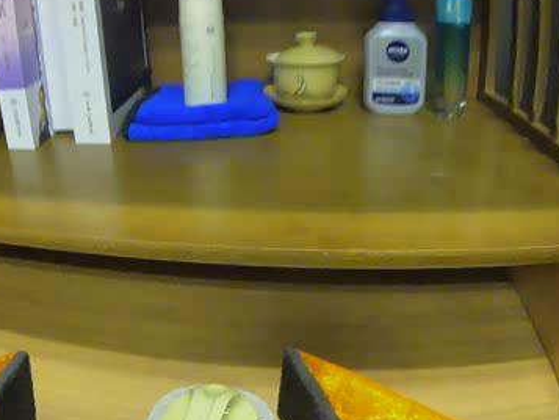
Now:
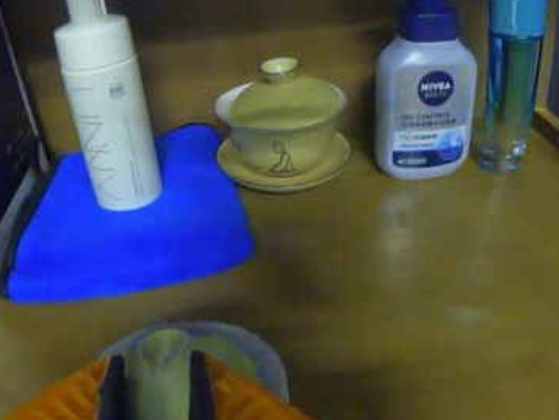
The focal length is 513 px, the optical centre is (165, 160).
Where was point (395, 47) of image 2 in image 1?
[376, 27]
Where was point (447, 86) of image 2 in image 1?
[405, 51]
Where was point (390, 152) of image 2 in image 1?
[371, 92]
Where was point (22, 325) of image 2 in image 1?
[130, 155]
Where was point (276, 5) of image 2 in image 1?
[309, 4]
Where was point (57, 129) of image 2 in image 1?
[159, 68]
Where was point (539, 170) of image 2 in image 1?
[477, 119]
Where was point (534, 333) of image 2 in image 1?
[446, 167]
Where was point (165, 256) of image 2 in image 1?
[228, 122]
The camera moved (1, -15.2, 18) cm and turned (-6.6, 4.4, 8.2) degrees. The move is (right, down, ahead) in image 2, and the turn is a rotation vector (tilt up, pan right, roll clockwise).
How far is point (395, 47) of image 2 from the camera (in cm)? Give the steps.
Match in image 1: (376, 27)
Lens distortion: too large to triangulate
Estimated depth: about 26.5 cm
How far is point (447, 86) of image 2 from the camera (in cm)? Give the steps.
Match in image 1: (405, 51)
Lens distortion: too large to triangulate
Estimated depth: about 25.9 cm
